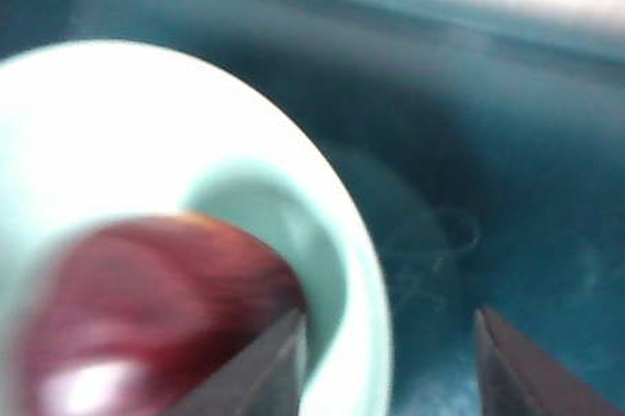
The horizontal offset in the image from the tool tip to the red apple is 5.0 cm left.
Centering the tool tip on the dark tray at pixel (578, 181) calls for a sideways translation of 5.2 cm right.
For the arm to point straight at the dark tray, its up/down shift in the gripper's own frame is 0.9 cm up.
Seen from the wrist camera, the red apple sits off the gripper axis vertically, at 0.1 cm up.
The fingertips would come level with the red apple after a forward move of 1.0 cm.
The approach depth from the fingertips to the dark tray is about 5.8 cm.
